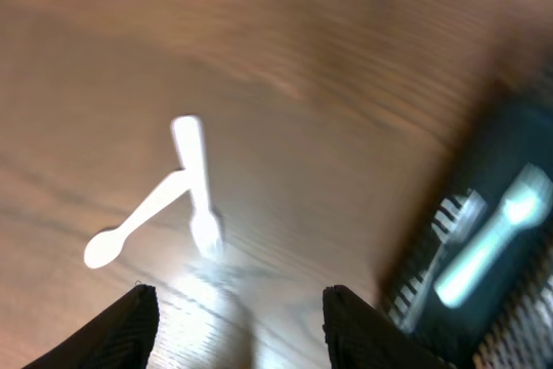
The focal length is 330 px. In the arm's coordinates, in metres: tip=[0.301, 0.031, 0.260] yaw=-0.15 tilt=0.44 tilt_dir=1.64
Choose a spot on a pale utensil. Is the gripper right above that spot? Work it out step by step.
Pale utensil: pixel (526, 201)
Spot straight below the gripper: (258, 209)
Gap right in the image ≈ 0.269 m
Gap up in the image ≈ 0.014 m
Image right, in the arm's axes = (cos(yaw), sin(yaw)) = (cos(-0.15), sin(-0.15)) = (0.989, -0.149)
Image up, in the arm's axes = (-sin(yaw), cos(yaw)) = (0.149, 0.989)
Move = gap right * image right + gap up * image up = 0.269 * (0.989, -0.149) + 0.014 * (0.149, 0.989) = (0.268, -0.026) m
Goal = tip + move = (0.301, 0.031) + (0.268, -0.026) = (0.569, 0.005) m
Distance to move = sqrt(0.268^2 + (-0.026)^2) = 0.269 m
Lined up (within 0.02 m)? 0.269 >= 0.02, so no
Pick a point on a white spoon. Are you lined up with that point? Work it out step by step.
White spoon: pixel (105, 244)
Spot straight below the gripper: (258, 209)
Gap right in the image ≈ -0.179 m
Gap up in the image ≈ -0.045 m
Image right, in the arm's axes = (cos(yaw), sin(yaw)) = (cos(-0.15), sin(-0.15)) = (0.989, -0.149)
Image up, in the arm's axes = (-sin(yaw), cos(yaw)) = (0.149, 0.989)
Move = gap right * image right + gap up * image up = -0.179 * (0.989, -0.149) + (-0.045) * (0.149, 0.989) = (-0.184, -0.018) m
Goal = tip + move = (0.301, 0.031) + (-0.184, -0.018) = (0.117, 0.013) m
Distance to move = sqrt((-0.184)^2 + (-0.018)^2) = 0.185 m
Lined up (within 0.02 m)? 0.185 >= 0.02, so no
